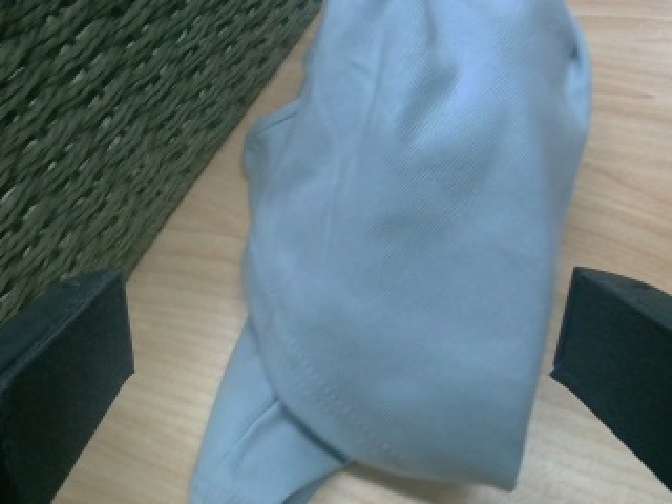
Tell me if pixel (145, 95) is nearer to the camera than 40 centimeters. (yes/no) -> yes
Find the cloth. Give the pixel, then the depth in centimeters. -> (414, 242), 14 centimeters
